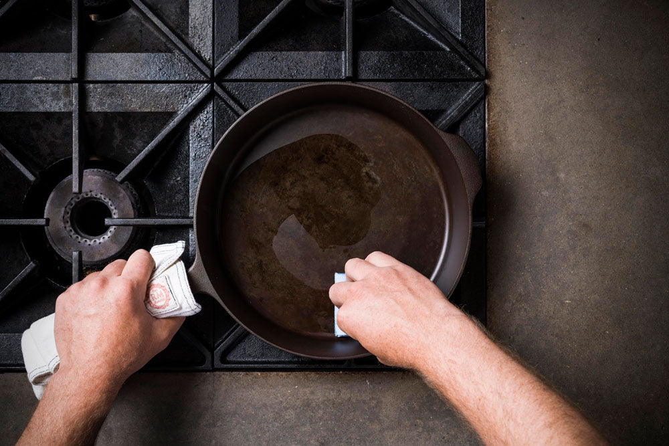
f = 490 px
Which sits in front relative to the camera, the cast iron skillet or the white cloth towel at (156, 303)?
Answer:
white cloth towel
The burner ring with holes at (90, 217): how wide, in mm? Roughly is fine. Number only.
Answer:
109
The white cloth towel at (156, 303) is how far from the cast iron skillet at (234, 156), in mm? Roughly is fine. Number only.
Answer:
189
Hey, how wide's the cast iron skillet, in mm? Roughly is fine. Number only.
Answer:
308
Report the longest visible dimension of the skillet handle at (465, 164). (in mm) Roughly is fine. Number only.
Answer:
76
